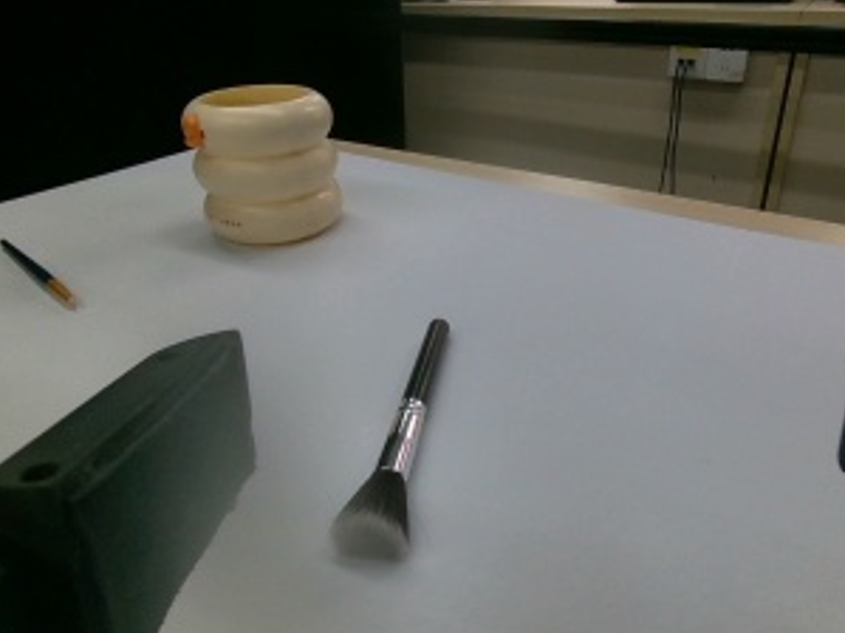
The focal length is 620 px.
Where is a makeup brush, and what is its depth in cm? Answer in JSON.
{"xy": [397, 442], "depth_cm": 25.1}
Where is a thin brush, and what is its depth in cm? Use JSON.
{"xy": [38, 272], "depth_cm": 40.2}
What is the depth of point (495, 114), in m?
1.708
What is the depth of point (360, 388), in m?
0.296
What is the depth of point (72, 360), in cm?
32.1
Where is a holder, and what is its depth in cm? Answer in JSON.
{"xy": [261, 165], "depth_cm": 41.4}
